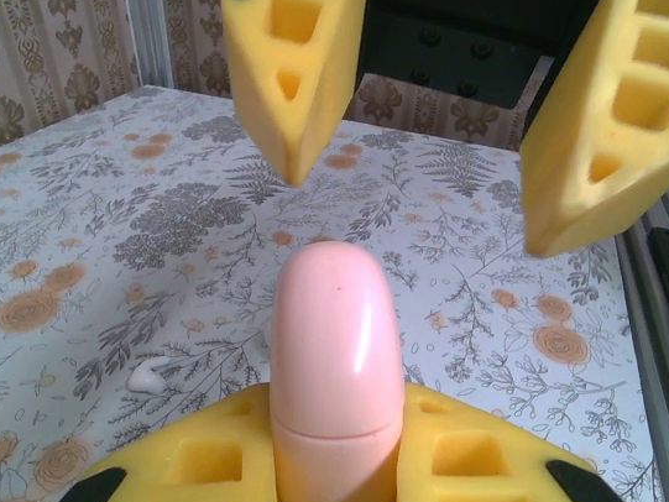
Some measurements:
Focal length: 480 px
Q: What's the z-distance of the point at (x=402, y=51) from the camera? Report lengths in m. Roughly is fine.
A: Approximately 0.15m.
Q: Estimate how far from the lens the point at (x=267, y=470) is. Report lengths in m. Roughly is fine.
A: Approximately 0.06m.
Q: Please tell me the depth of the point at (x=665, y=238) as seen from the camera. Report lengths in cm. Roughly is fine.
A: Approximately 46cm.
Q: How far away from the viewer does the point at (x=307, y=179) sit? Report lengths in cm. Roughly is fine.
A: Approximately 55cm.
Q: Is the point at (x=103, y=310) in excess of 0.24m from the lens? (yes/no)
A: Yes.
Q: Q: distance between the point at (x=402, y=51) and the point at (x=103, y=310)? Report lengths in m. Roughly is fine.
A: Approximately 0.31m.
